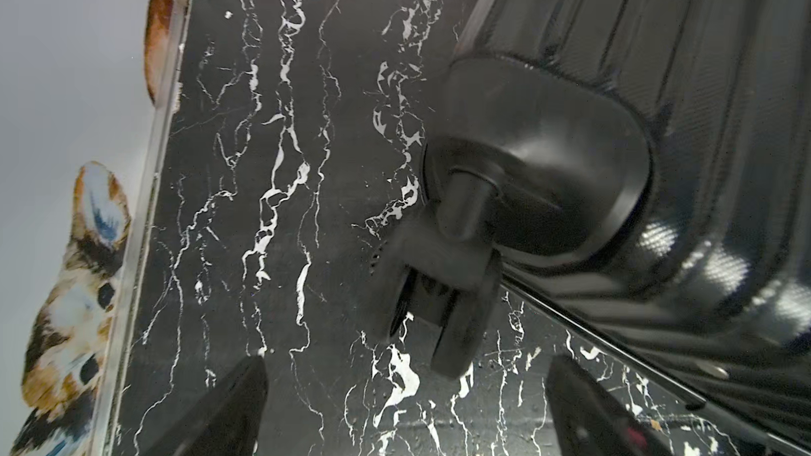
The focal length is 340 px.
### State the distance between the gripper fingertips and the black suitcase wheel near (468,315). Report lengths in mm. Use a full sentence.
The straight-line distance between the gripper tips and the black suitcase wheel near (468,315) is 30 mm.

